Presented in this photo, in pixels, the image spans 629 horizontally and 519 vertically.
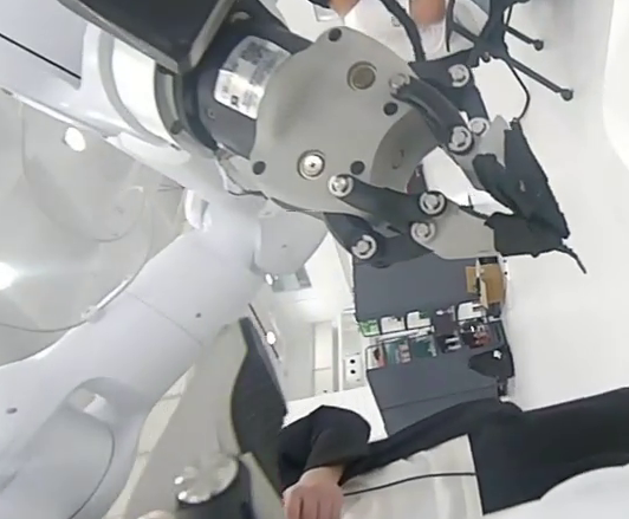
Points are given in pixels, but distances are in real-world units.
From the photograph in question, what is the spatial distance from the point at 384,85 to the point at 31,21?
0.144 m

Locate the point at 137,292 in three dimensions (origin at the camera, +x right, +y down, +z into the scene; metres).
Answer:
(-0.135, 0.030, 0.533)

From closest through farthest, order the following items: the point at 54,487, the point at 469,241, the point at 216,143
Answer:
the point at 469,241 < the point at 216,143 < the point at 54,487

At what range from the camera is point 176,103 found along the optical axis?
241mm

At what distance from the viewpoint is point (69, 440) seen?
49.6 cm

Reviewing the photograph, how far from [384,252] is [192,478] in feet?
0.419

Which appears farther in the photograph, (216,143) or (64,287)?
(64,287)

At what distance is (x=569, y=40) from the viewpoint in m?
2.298

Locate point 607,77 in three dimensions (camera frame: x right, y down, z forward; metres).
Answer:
(0.277, -0.181, 0.456)

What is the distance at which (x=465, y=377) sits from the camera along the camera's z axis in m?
4.859

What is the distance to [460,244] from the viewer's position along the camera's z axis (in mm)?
190

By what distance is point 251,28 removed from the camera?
224 millimetres

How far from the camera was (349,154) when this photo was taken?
204 mm

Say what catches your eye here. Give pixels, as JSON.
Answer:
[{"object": "zip tie", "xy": [574, 261]}]

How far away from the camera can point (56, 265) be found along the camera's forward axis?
19.958 ft

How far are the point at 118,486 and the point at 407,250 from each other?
1.356 ft

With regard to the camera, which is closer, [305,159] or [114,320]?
[305,159]

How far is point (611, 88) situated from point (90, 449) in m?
0.546
